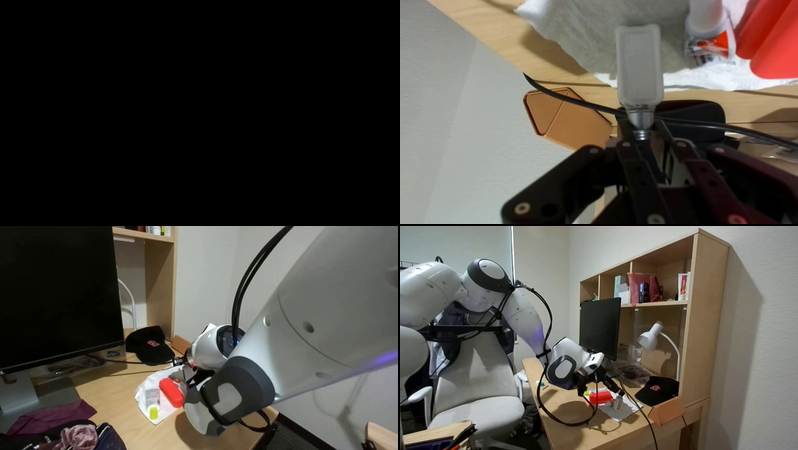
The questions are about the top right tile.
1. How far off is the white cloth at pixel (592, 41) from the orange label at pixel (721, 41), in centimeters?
Roughly 9.4 cm.
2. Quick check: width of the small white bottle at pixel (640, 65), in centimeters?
3.2 cm or so.
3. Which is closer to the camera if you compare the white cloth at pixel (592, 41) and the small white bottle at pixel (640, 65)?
The small white bottle is nearer the lens.
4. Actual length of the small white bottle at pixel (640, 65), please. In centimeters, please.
That's around 7.9 cm.
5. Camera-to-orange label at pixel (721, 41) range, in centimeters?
Roughly 14.6 cm.
